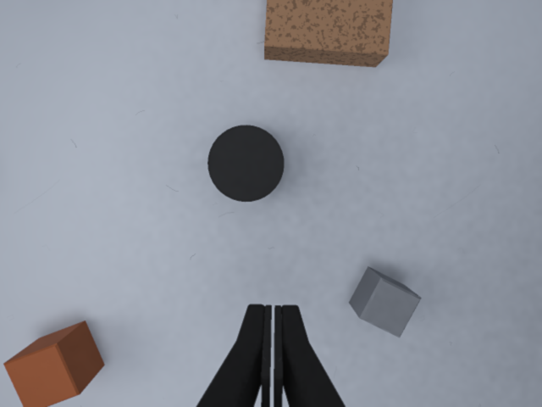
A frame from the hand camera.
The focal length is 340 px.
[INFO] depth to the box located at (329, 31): 22 cm
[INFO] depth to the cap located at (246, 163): 23 cm
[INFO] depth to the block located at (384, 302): 23 cm
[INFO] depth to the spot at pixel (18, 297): 26 cm
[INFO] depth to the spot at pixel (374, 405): 27 cm
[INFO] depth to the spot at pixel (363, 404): 27 cm
